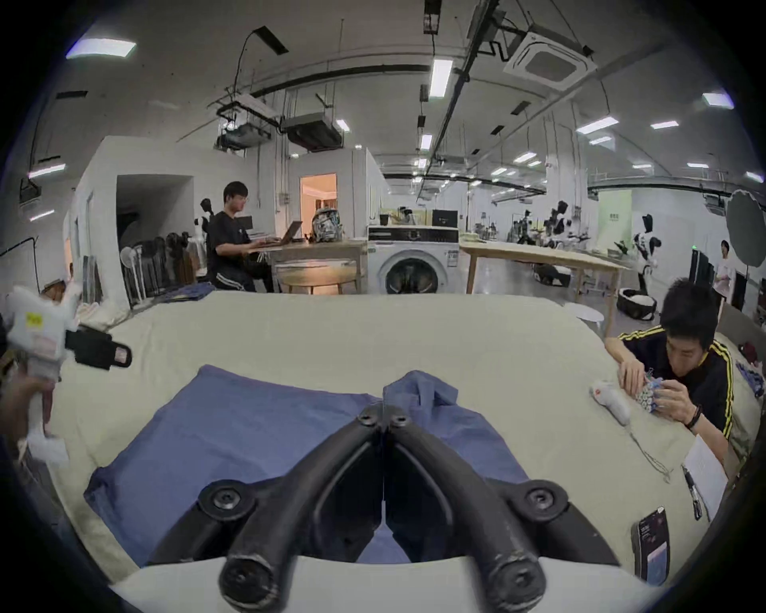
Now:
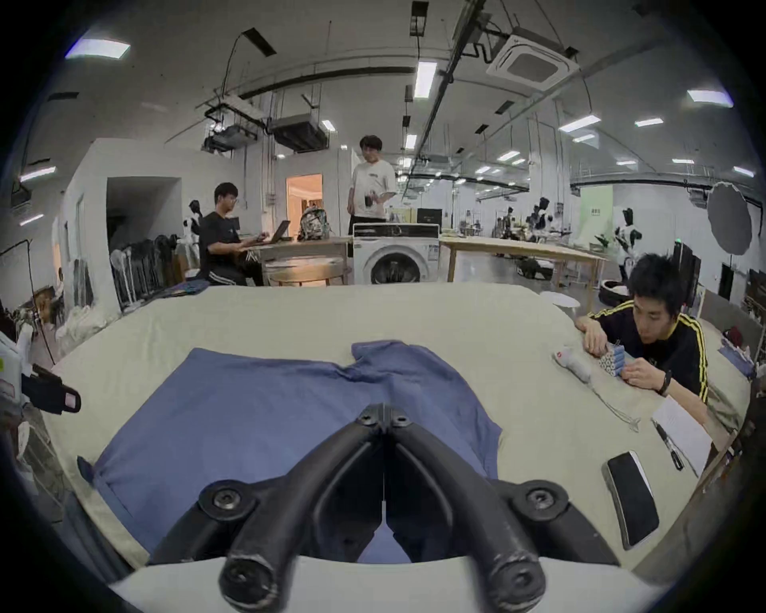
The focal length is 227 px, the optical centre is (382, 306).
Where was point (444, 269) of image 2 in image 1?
[463, 277]
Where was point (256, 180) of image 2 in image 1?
[269, 179]
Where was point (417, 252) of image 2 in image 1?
[435, 257]
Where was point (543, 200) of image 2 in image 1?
[562, 204]
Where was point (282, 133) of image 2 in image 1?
[295, 132]
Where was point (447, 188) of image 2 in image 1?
[463, 189]
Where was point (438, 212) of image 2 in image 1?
[453, 214]
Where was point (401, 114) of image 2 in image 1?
[416, 114]
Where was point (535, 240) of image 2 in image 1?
[553, 245]
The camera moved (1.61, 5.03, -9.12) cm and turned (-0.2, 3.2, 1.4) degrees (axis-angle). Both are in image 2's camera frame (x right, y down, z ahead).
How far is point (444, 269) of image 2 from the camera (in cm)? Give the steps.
In image 1: (463, 277)
Lens distortion: small
Corrected for the turn = (463, 277) rotated by (0.2, -3.2, -1.4) degrees = (448, 275)
Parallax in y = 275 - 269 = 6 px, too small to triangulate
Depth by eye: about 158.4 cm
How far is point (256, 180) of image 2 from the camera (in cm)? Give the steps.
In image 1: (269, 179)
Lens distortion: too large to triangulate
Depth by eye: about 496.6 cm
